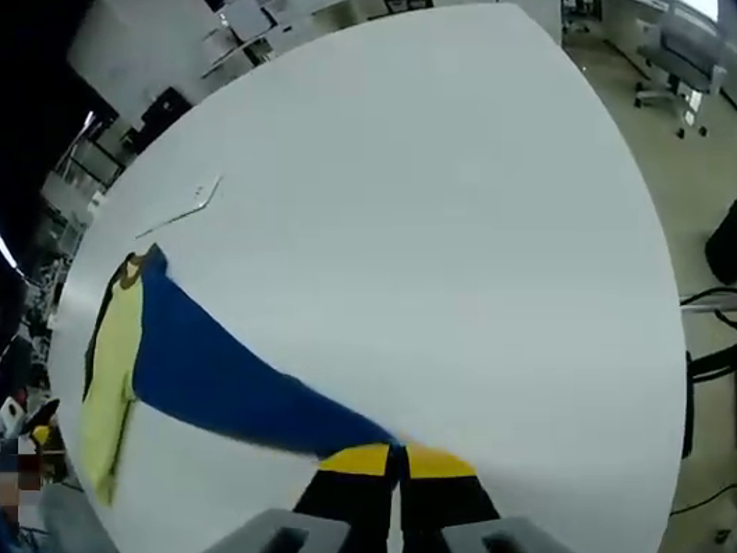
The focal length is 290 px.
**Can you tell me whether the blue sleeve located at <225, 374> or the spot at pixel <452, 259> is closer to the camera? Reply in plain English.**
The spot at pixel <452, 259>, I think.

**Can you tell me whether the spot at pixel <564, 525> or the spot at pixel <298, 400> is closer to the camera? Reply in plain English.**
The spot at pixel <564, 525>, I think.

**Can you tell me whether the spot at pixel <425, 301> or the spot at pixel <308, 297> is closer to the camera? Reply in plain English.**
The spot at pixel <425, 301>, I think.

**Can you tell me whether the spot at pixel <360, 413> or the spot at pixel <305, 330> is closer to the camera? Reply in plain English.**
The spot at pixel <360, 413>, I think.

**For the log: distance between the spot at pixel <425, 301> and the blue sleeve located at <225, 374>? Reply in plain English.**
That's roughly 16.0 cm.

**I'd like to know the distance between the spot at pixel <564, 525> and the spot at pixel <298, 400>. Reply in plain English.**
16.8 cm or so.

